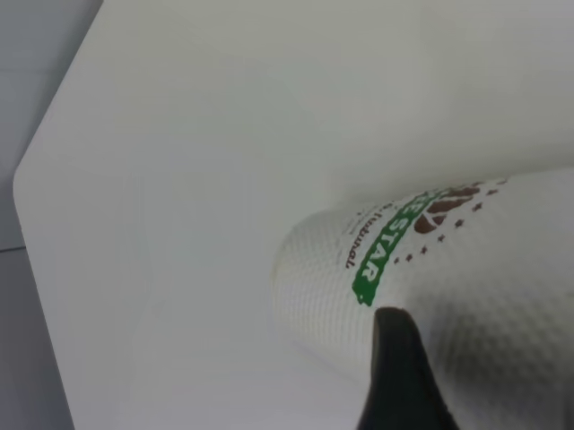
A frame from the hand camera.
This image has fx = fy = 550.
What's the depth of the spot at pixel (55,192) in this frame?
Roughly 51.0 centimeters from the viewpoint.
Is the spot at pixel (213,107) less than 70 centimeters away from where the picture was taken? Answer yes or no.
Yes.
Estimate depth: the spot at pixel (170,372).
About 37.6 centimeters from the camera.
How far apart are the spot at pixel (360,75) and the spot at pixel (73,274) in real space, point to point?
I'd say 36.0 centimeters.
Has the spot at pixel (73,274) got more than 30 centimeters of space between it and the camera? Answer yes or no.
Yes.
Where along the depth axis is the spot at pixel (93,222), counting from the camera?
45.0 centimeters, roughly.
